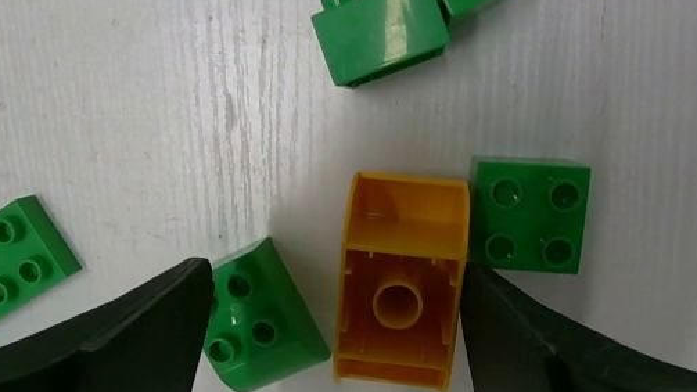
Suppose the green brick near <13, 256> is dragged straight away from the yellow lego near <405, 243>. Which way does it move in the camera's view, right or left?
Answer: left
In a swap of the green brick near <13, 256> and the yellow lego near <405, 243>, is the yellow lego near <405, 243>'s trip across the image toward the right or left?
Answer: left
